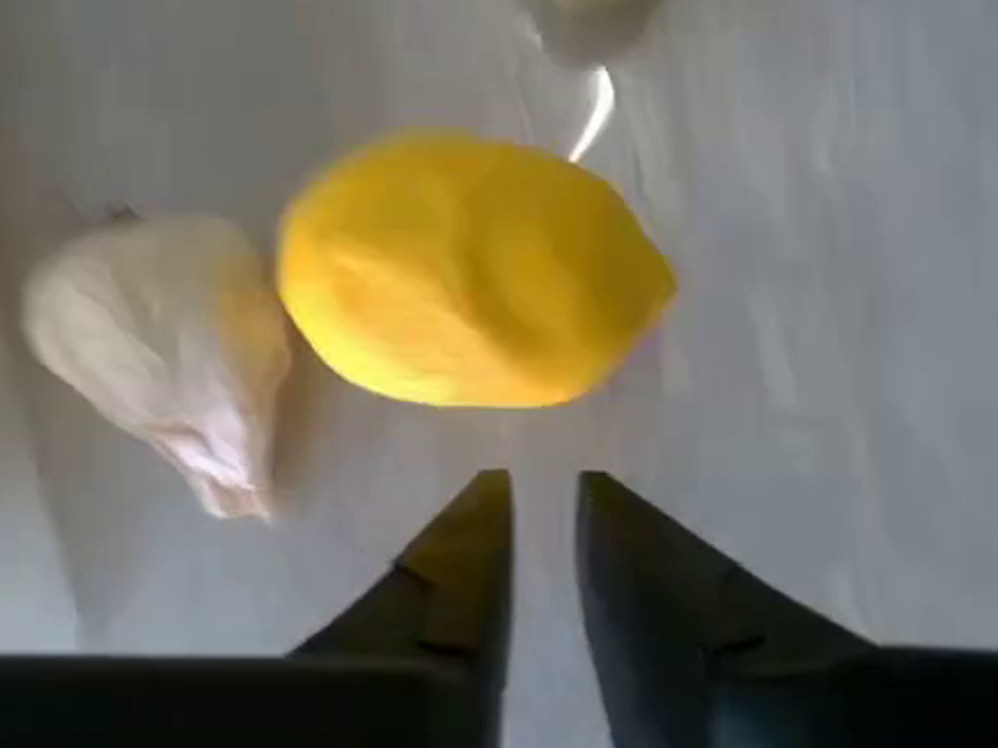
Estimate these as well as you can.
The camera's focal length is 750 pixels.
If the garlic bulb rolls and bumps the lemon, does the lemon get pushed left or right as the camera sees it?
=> right
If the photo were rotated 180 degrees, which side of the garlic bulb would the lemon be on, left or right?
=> left
